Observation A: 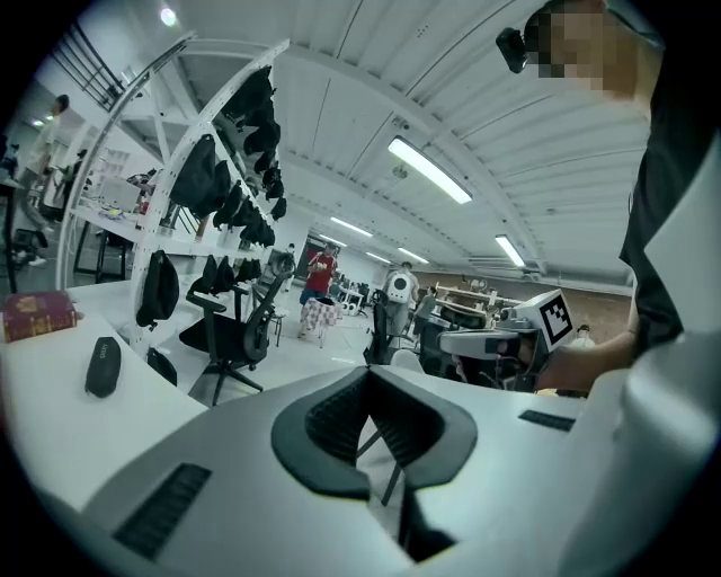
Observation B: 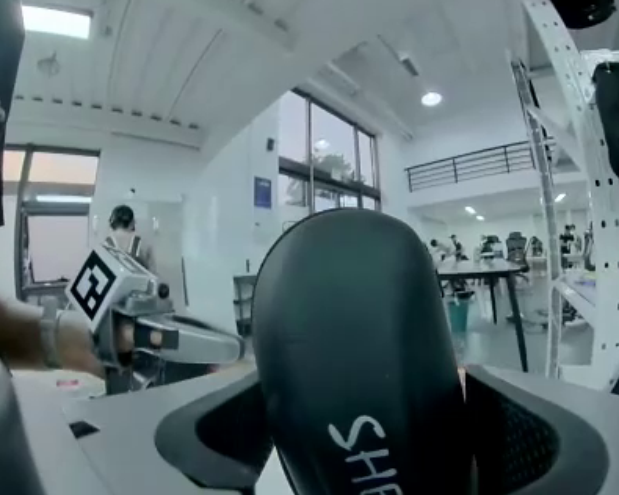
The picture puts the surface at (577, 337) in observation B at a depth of 1.10 m.
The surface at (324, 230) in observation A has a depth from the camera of 4.81 m.
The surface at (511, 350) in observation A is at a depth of 0.16 m.
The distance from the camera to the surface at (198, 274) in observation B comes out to 2.17 m.
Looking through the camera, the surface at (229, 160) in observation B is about 3.07 m away.
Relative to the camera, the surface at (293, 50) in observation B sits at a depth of 1.52 m.
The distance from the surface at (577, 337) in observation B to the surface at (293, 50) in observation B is 3.35 m.
